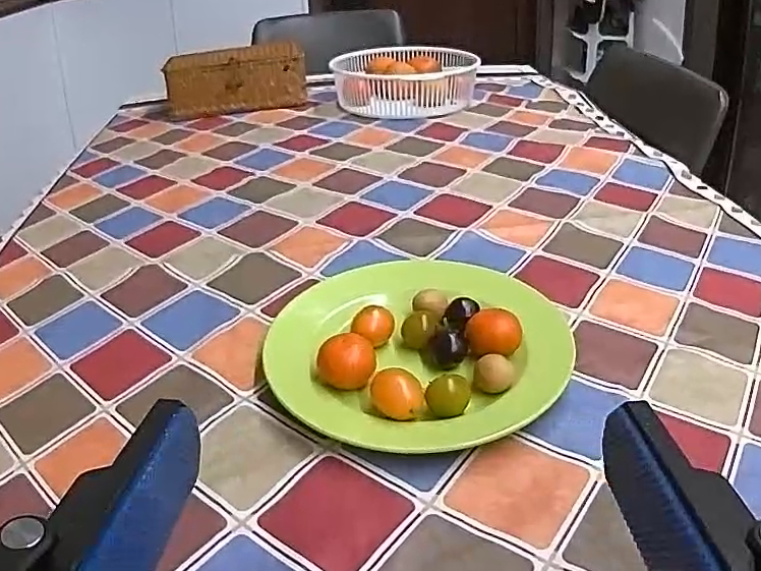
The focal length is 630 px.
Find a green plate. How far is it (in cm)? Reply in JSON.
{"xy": [307, 382], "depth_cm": 40.7}
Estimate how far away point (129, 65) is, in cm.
194.2
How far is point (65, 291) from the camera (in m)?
0.541
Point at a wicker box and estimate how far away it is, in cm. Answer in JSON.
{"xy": [236, 78], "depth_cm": 103.8}
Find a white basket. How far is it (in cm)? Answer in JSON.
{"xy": [406, 97], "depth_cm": 98.0}
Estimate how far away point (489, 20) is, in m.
2.525
